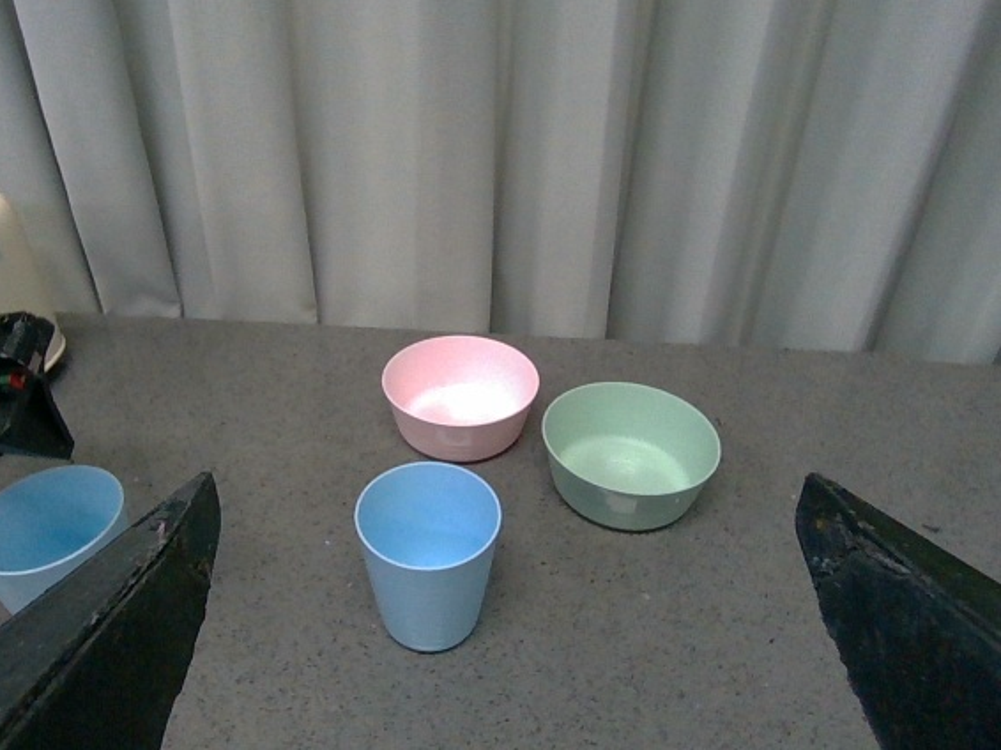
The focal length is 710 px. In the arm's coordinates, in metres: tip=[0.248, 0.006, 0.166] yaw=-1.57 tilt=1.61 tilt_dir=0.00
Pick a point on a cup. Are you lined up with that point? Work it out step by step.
Cup: pixel (428, 519)
Where the gripper would land if it went straight down: below the picture
Error right in the picture ≈ -0.019 m
Error up in the picture ≈ 0.238 m
Picture right, in the arm's axes = (cos(yaw), sin(yaw)) = (cos(-1.57), sin(-1.57)) = (0.001, -1.000)
Picture up, in the arm's axes = (-sin(yaw), cos(yaw)) = (1.000, 0.001)
Move = error right × picture right + error up × picture up = -0.019 × (0.001, -1.000) + 0.238 × (1.000, 0.001) = (0.238, 0.019) m
Goal = tip + move = (0.248, 0.006) + (0.238, 0.019) = (0.486, 0.025) m
Distance to move = √(0.238² + 0.019²) = 0.239 m
Lined up (within 0.02 m)? 0.239 ≥ 0.02, so no
